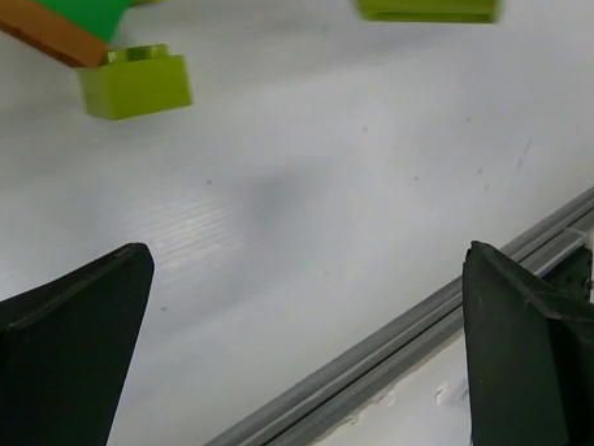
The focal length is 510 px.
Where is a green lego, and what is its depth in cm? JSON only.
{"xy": [139, 81], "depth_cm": 18.3}
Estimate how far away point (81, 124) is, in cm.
20.2
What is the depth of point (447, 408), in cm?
40.7
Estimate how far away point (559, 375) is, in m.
0.075
